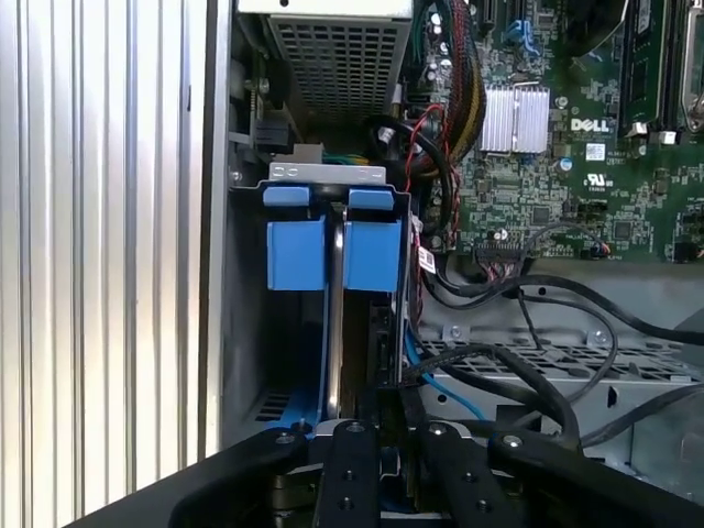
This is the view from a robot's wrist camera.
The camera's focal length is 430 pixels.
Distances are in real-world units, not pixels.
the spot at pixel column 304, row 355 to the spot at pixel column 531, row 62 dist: 0.26 m
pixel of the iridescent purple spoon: no iridescent purple spoon visible
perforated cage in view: yes
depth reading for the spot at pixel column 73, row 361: 0.33 m
